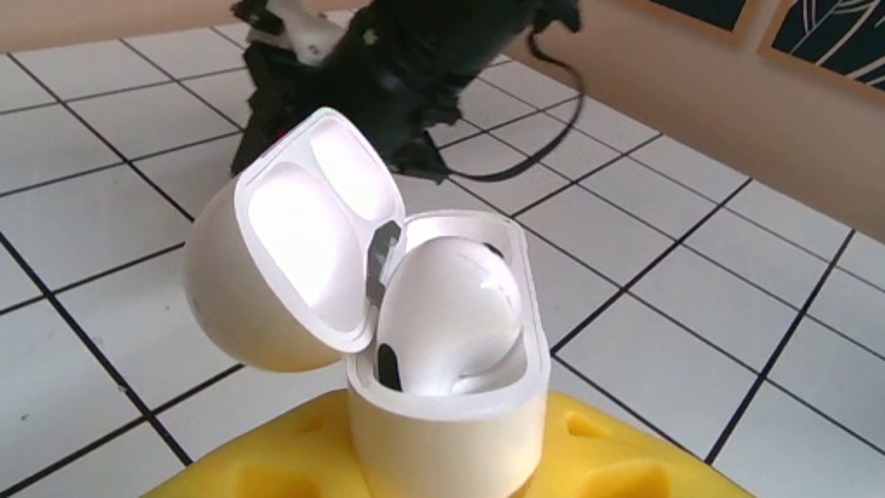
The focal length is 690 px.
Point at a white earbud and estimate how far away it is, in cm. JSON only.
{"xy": [446, 328], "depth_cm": 6.9}
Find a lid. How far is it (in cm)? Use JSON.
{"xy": [320, 207], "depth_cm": 7.9}
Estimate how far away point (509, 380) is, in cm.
6.8
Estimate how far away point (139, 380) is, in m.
0.33
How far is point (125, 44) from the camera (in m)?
0.64
